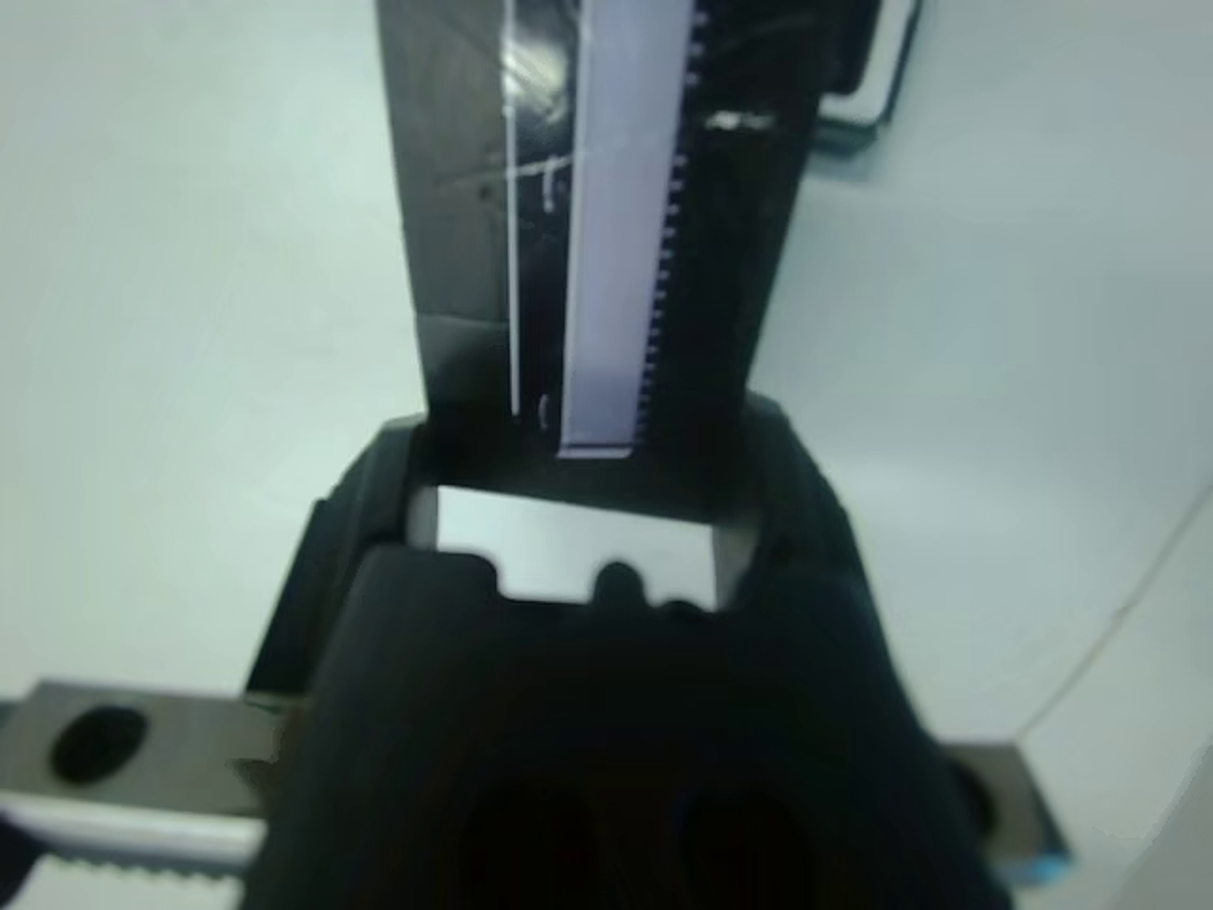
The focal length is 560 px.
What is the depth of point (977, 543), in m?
0.191
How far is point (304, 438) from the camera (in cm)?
20.3
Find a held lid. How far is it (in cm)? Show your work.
Position in the image: (590, 190)
Edge pixels: (404, 234), (783, 234)
Span in the image = 783 − 404 = 379 px
True span ≈ 5.5 cm
Depth = focal length × true span ÷ span in the image = 560 × 5.5 ÷ 379 = 8.1 cm
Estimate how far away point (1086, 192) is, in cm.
17.2
